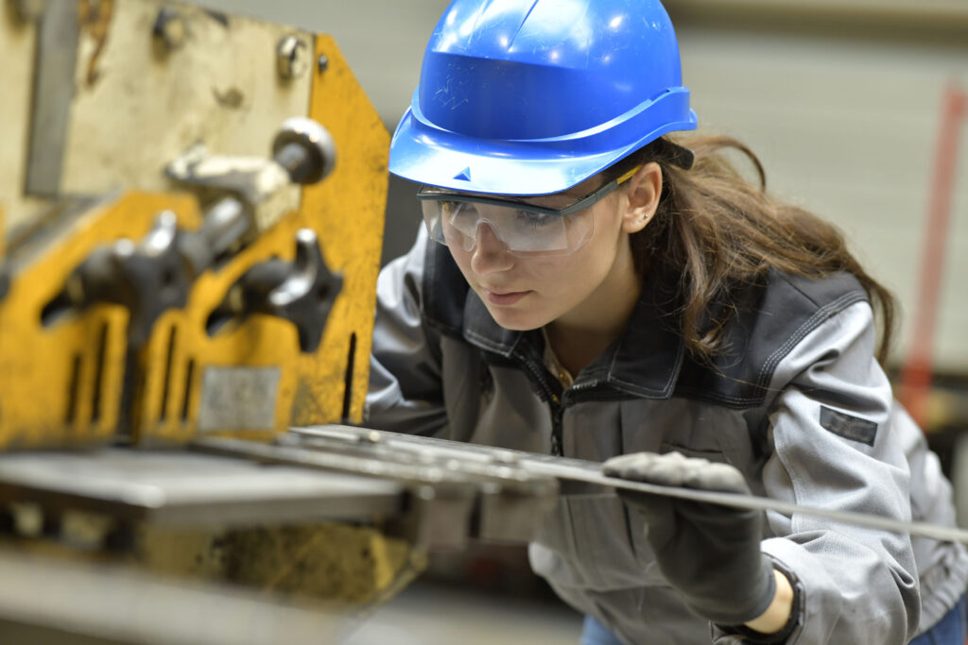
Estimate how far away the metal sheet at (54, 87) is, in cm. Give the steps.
Edge pixels: (61, 0), (42, 197)
Physical size ~ 14.2 cm
Size in pixels = sqrt((61 - 42)**2 + (197 - 0)**2) = 198 px
Focal length ~ 3110 px
Depth = focal length * physical size / size in pixels = 3110 * 14.2 / 198 = 223.0 cm
